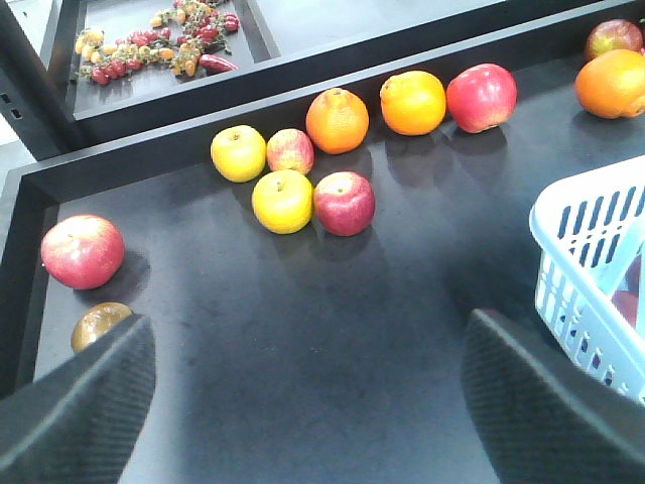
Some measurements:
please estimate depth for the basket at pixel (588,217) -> 46.4 centimeters
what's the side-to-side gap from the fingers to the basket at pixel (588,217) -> right: 26.1 centimeters
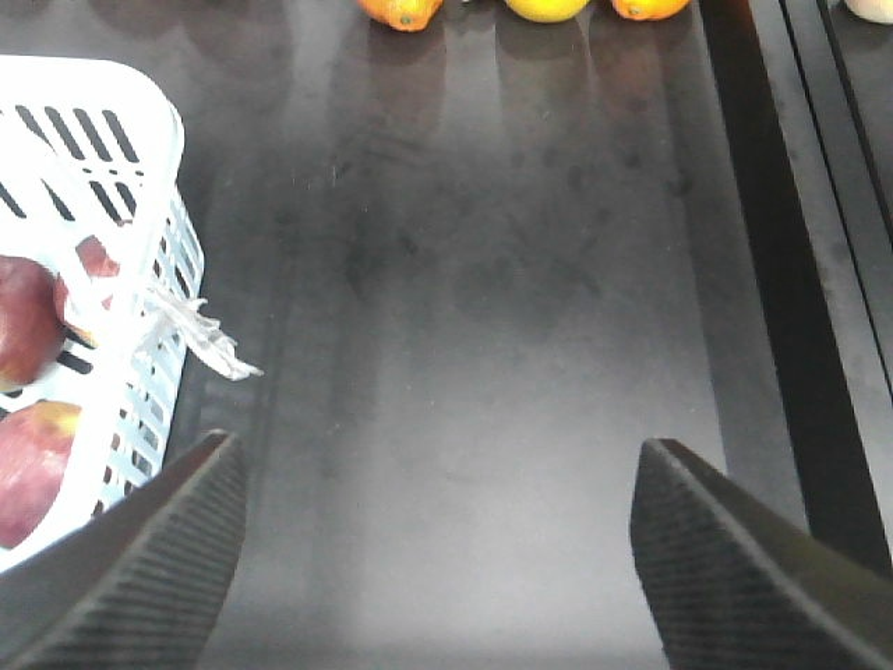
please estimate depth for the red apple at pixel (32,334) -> 41.9 centimeters
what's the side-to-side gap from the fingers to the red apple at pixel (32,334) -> left: 24.5 centimeters
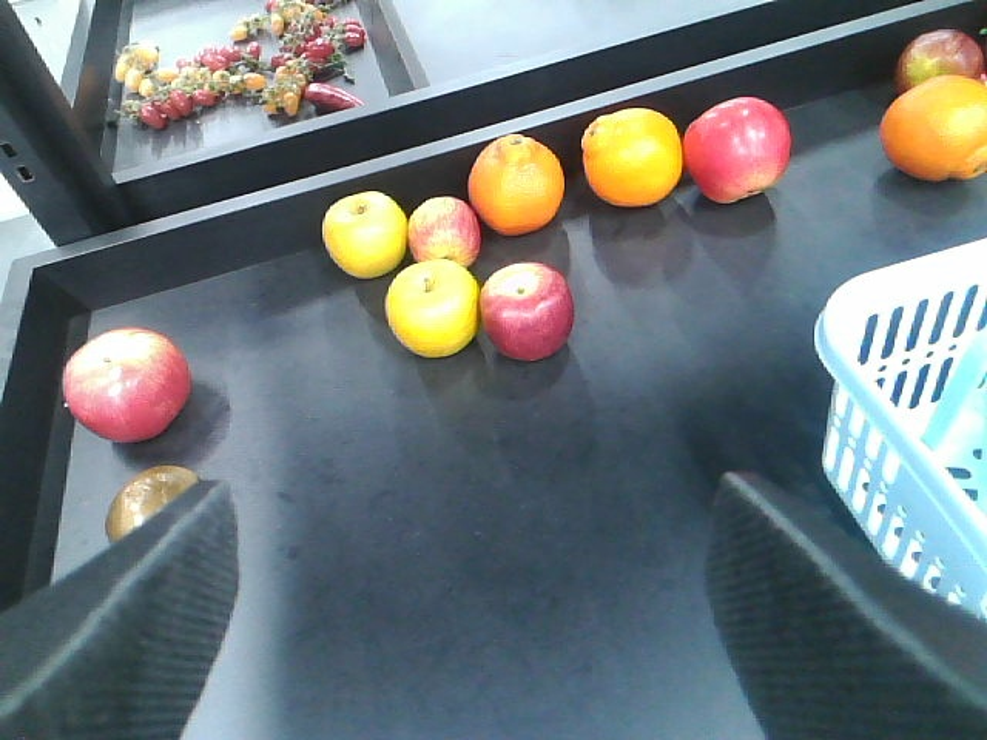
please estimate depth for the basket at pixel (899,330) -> 46.3 centimeters
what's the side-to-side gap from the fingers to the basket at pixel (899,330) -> right: 26.1 centimeters
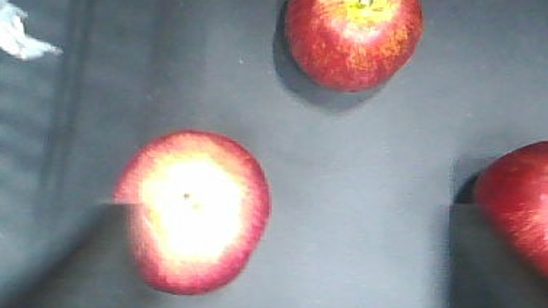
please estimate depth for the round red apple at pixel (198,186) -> 33.4 centimeters
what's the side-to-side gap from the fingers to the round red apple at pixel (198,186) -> left: 4.3 centimeters
